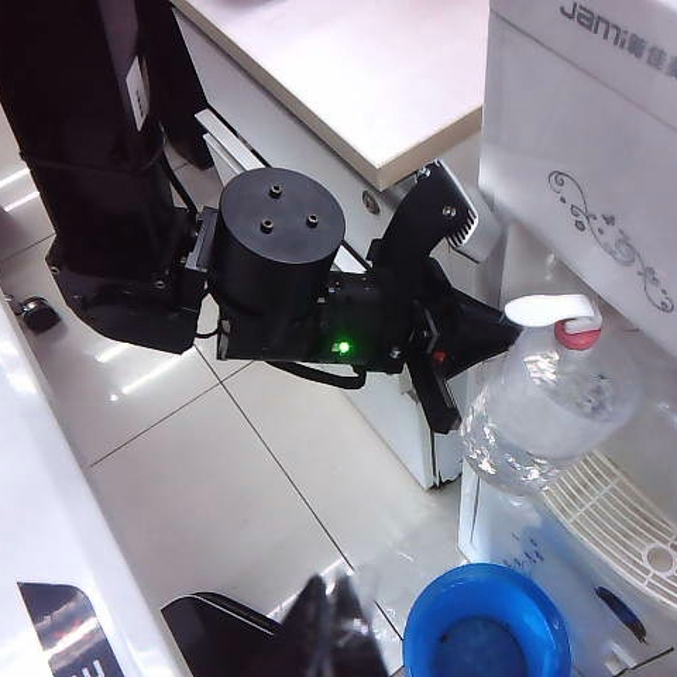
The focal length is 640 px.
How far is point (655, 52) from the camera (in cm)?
23.1
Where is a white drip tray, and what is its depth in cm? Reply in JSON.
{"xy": [636, 531], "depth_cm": 48.4}
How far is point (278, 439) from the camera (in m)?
1.241
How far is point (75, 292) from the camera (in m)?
0.322
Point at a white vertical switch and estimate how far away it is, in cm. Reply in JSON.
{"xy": [545, 308], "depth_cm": 33.6}
